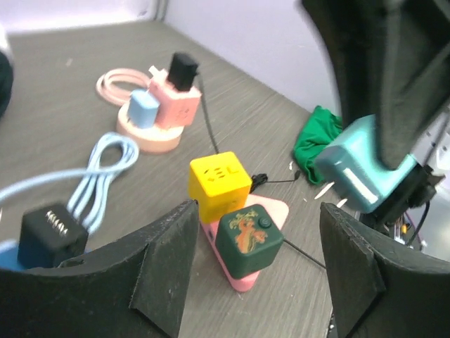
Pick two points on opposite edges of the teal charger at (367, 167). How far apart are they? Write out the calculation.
True size ≈ 4.2 cm
Edges: (338, 137), (391, 192)
Apparent size = √((391 − 338)² + (192 − 137)²) = 76 px
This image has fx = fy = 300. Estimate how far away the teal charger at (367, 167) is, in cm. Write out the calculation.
Depth = focal length × true size ÷ apparent size = 300 × 4.2 ÷ 76 = 16.6 cm
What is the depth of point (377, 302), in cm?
7.5
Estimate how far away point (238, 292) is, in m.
0.363
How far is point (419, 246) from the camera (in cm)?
58.2
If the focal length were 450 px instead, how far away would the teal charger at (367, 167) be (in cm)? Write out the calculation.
Depth = focal length × true size ÷ apparent size = 450 × 4.2 ÷ 76 = 24.9 cm
